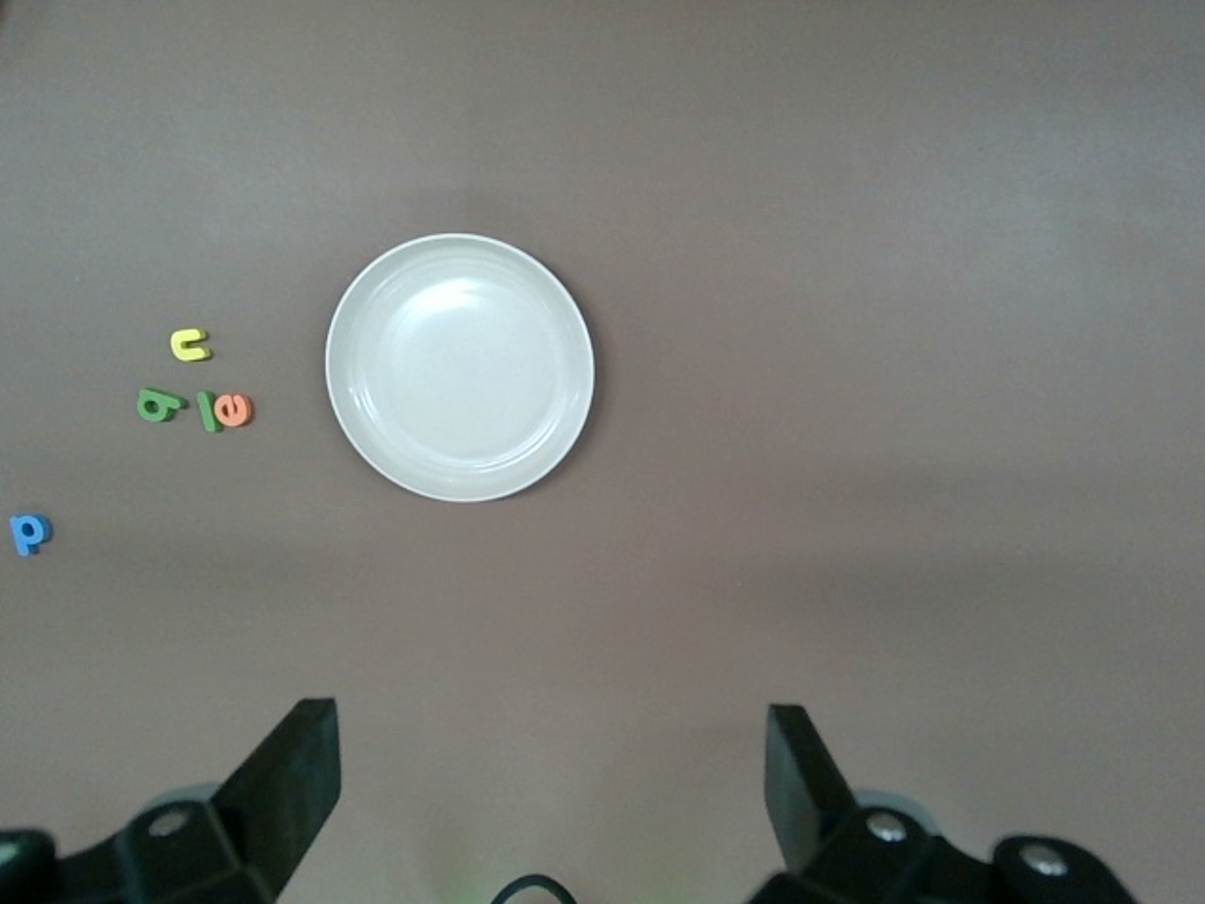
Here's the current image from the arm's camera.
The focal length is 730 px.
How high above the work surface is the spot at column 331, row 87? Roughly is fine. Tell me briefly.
Its height is 0 cm.
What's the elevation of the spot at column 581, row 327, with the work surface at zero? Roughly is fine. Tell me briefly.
It's 2 cm up.
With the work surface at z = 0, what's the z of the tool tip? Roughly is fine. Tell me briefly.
The drop is 41 cm.
